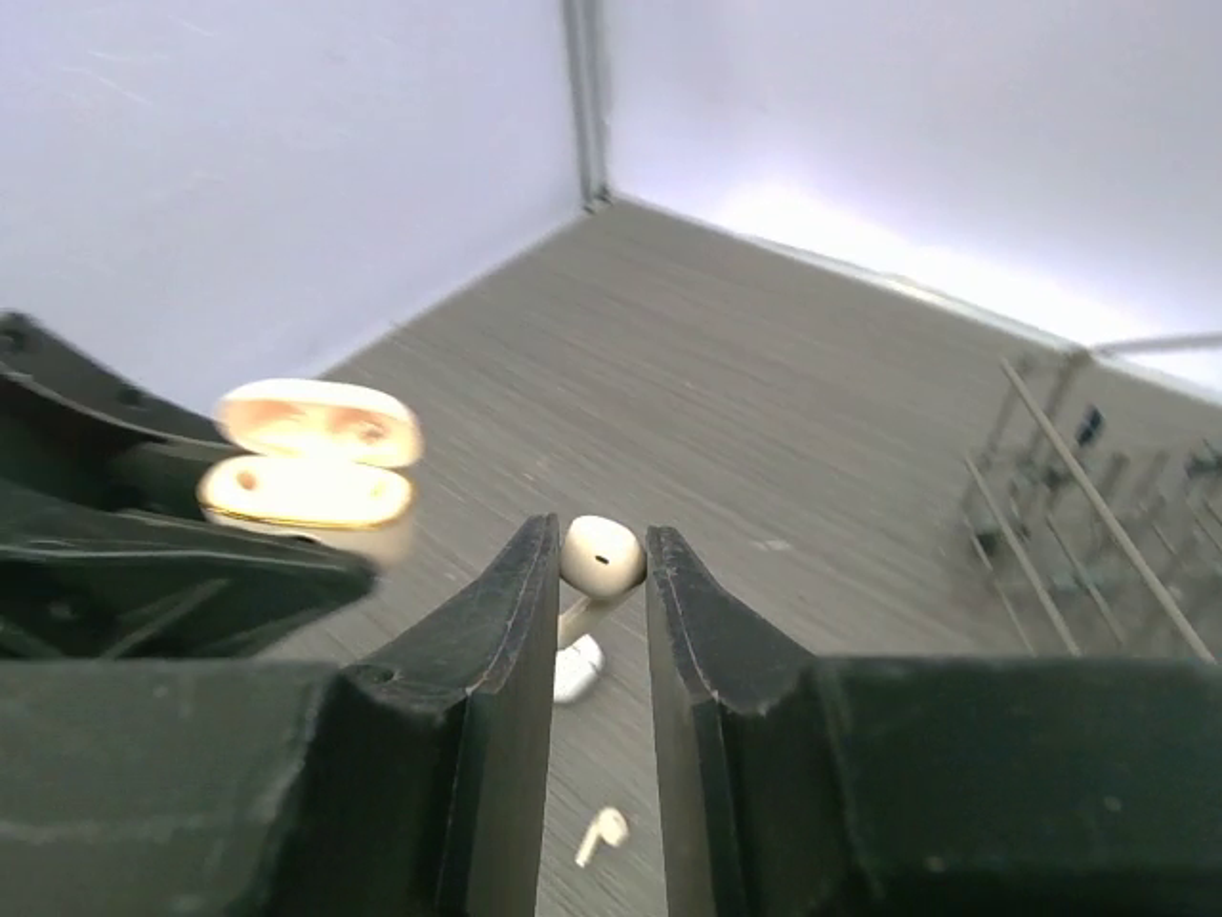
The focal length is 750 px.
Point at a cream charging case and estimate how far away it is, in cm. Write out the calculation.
Location: (329, 444)
Edges: (235, 444), (410, 485)
Apparent span = √((410 − 235)² + (485 − 444)²) = 180 px
True span ≈ 5.3 cm
Distance = focal length × true span ÷ apparent span = 750 × 5.3 ÷ 180 = 22.1 cm
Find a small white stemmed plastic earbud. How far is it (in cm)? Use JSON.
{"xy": [608, 830], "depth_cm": 37.6}
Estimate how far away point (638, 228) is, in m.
0.833
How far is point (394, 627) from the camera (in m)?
0.483
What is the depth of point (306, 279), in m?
0.714
